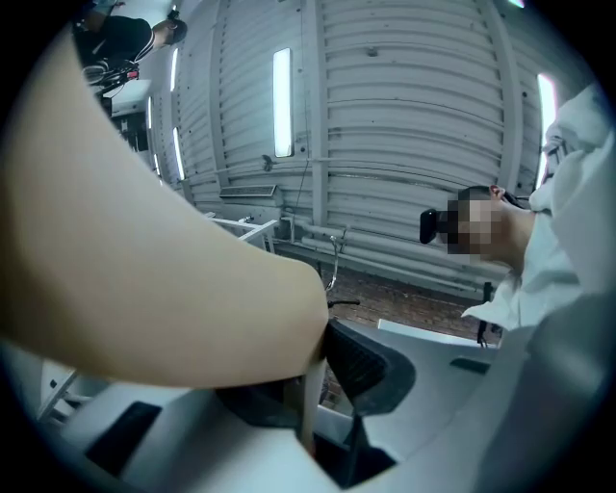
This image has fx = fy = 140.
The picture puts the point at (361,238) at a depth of 4.5 ft.
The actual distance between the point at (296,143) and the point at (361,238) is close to 4.6 ft.
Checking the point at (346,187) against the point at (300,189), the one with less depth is the point at (346,187).
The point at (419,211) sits 4.4 ft from the camera.
